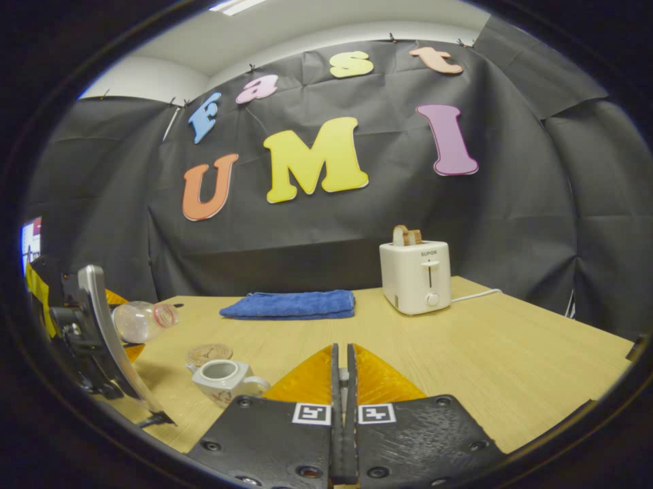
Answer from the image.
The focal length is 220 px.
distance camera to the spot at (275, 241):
0.72 m
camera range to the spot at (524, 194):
0.46 m
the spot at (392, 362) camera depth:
0.25 m
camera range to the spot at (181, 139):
0.91 m
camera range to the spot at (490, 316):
0.30 m
